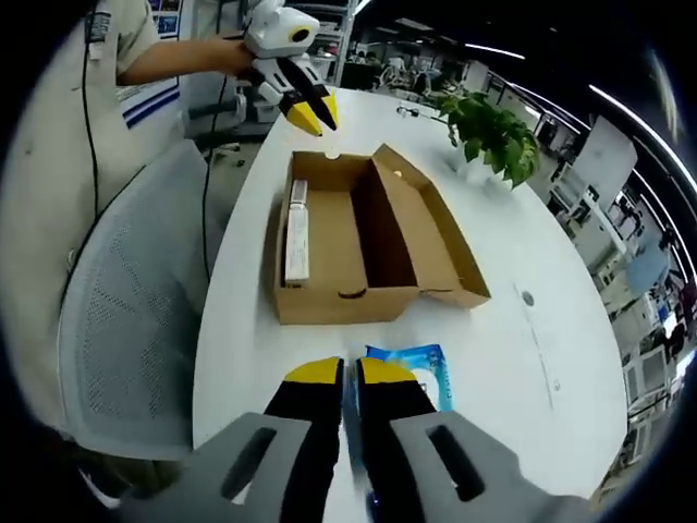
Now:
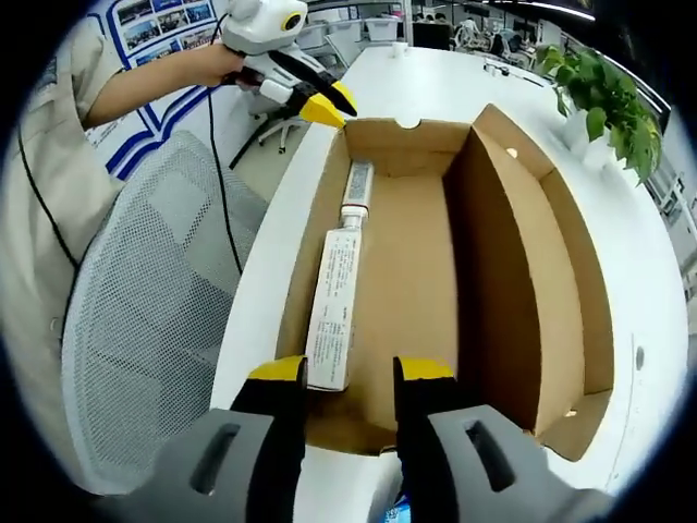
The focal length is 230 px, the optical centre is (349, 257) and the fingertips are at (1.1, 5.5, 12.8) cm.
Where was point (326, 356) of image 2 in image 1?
[296, 264]
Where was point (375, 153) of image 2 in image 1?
[308, 173]
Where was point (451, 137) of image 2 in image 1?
[357, 165]
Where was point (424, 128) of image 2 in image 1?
[342, 159]
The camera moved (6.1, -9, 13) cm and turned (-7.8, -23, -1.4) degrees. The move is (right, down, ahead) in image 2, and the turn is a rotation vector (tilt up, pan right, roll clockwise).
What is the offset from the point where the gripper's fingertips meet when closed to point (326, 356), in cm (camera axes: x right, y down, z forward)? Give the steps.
In image 1: (296, 264)
Lens distortion: small
With the camera's turn undone = (296, 264) rotated by (7.8, 23, 1.4) degrees = (390, 232)
Parallax in y = 232 − 356 = -124 px
Pixels from centre = 232 − 257 = -25 px
Depth = (focal length × move down − pixels from centre × move ahead) / parallax = (230 × (-9) − (-25) × 13) / (-124) = (-2070 − (-325)) / (-124) = -1745 / (-124) = 14.1 cm
Right of the camera ≈ -1.5 cm
Down from the camera ≈ 6.5 cm
Offset = (right, down, depth) − fingertips = (-1.5, 6.5, 14.1) − (1.1, 5.5, 12.8) = (-2.6, 1.0, 1.3) cm
Is that point where the fingertips would close? maybe
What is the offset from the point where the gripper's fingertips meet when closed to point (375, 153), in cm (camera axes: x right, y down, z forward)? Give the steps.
In image 1: (308, 173)
Lens distortion: too large to triangulate
Estimated depth ≈ 26.0 cm
Right of the camera ≈ 3.1 cm
Down from the camera ≈ -12.8 cm
Offset = (right, down, depth) − fingertips = (3.1, -12.8, 26.0) − (1.1, 5.5, 12.8) = (2.0, -18.3, 13.2) cm
Is that point where the fingertips would close? no
